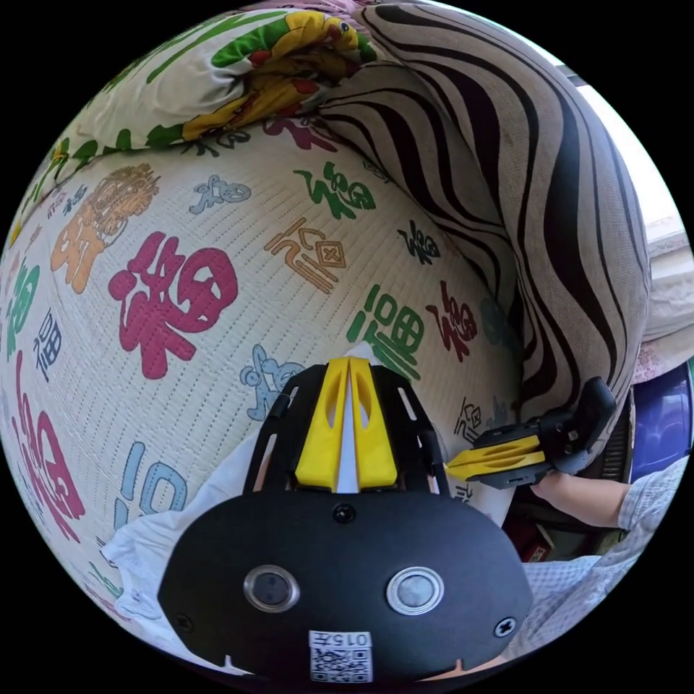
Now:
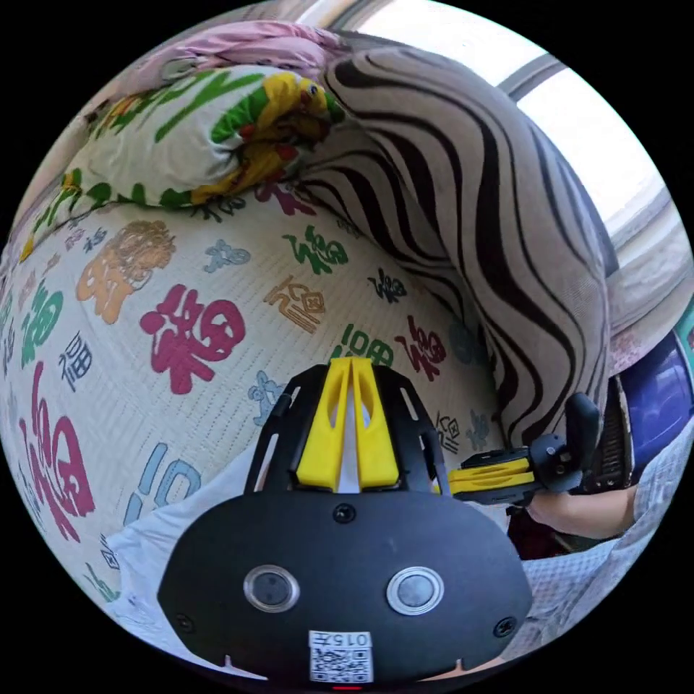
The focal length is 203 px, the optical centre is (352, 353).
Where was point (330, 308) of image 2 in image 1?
[352, 262]
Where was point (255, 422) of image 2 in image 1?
[250, 415]
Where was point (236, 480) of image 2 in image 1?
[229, 486]
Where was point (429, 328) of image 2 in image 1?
[461, 299]
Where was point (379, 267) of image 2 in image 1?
[410, 219]
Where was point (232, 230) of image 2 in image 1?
[230, 164]
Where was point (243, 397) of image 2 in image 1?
[233, 382]
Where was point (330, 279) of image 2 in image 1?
[352, 226]
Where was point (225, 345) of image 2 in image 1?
[210, 309]
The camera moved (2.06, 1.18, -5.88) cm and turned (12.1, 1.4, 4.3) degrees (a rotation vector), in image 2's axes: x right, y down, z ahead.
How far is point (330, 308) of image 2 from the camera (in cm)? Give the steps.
In image 1: (352, 262)
Lens distortion: small
Without the rotation = (352, 262) rotated by (-12.1, -1.4, -4.3) degrees = (342, 310)
Shift in x = 342 - 330 = 12 px
Pixels from centre = 342 - 352 = -10 px
Depth = (focal length × move right - pixels from centre × move ahead) / shift = (203 × 2.06 - (-10) × (-5.88)) / 12 = (418.18 - 58.8) / 12 = 359.38 / 12 = 29.9 cm
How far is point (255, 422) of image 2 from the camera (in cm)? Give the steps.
In image 1: (250, 415)
Lens distortion: too large to triangulate
Estimated depth ≈ 18.2 cm
